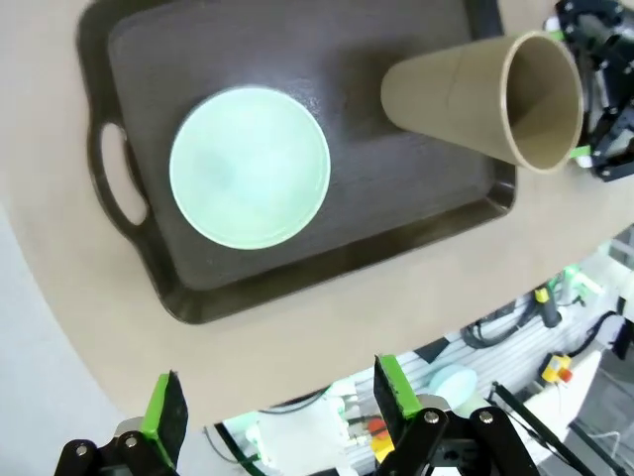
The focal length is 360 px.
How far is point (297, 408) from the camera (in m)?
0.532
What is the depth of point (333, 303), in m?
0.376
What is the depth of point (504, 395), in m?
0.634
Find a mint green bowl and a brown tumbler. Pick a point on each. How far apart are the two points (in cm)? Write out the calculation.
Mint green bowl: pixel (250, 168), depth: about 27.5 cm
Brown tumbler: pixel (476, 95), depth: about 17.6 cm
Difference in the image plane: about 14.3 cm
Depth difference = 27.5 - 17.6 = 9.9 cm
Total distance = sqrt(difference in the image plane^2 + depth difference^2) = sqrt(14.3^2 + 9.9^2) = 17.4 cm
